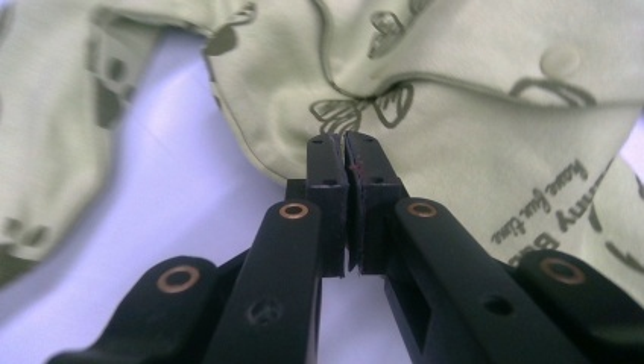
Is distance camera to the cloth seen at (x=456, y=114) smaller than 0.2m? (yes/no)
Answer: yes
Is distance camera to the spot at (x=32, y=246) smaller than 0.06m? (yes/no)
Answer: no
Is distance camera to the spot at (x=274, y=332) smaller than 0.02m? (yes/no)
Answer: no
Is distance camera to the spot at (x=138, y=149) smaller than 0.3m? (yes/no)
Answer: yes
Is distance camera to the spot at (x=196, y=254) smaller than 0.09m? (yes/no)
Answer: no
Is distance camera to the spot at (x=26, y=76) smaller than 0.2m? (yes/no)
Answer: yes
